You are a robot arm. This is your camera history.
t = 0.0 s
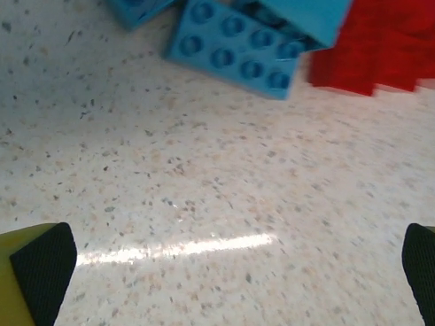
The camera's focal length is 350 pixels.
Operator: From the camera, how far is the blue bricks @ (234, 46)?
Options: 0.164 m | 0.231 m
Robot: 0.164 m
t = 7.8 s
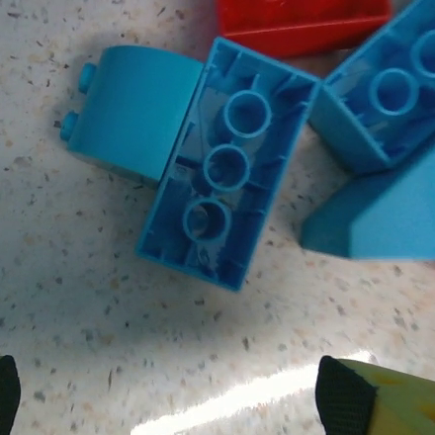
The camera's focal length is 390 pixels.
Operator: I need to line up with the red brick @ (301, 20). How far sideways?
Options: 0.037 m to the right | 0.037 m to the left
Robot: 0.037 m to the right
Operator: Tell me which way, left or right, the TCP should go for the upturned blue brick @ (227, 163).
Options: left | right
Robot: right
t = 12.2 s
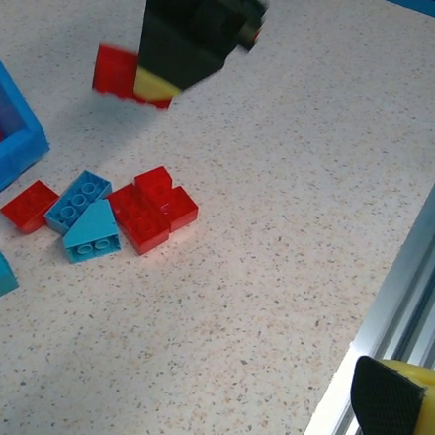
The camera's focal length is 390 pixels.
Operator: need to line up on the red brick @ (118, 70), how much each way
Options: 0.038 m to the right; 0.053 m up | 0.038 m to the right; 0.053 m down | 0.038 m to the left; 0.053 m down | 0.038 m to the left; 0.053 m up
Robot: 0.038 m to the left; 0.053 m up
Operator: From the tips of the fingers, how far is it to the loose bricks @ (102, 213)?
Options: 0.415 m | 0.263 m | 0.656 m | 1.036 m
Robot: 0.263 m
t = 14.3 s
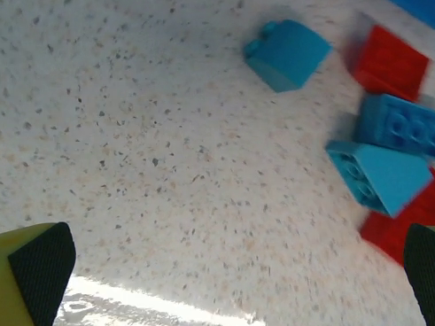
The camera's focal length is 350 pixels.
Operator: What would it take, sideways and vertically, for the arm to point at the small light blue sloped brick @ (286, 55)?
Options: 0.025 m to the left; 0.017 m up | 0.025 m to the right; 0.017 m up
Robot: 0.025 m to the right; 0.017 m up
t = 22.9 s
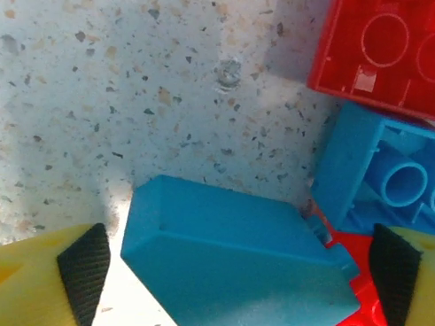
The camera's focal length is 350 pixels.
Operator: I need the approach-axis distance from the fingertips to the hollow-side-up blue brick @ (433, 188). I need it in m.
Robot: 0.007 m
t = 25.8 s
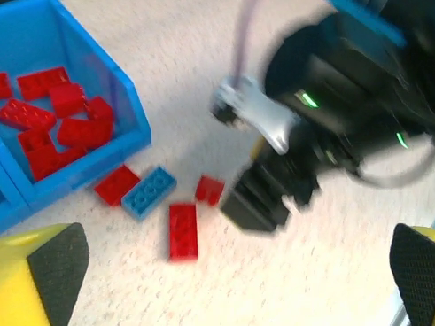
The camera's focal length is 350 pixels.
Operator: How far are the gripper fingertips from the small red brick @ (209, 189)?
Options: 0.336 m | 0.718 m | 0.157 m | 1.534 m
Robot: 0.336 m
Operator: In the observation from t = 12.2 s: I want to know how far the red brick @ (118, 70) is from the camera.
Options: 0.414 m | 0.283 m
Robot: 0.283 m
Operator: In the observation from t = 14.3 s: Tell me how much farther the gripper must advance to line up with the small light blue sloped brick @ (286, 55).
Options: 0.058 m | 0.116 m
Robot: 0.116 m
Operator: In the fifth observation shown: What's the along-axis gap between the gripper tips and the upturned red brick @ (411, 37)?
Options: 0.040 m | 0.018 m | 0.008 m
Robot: 0.018 m
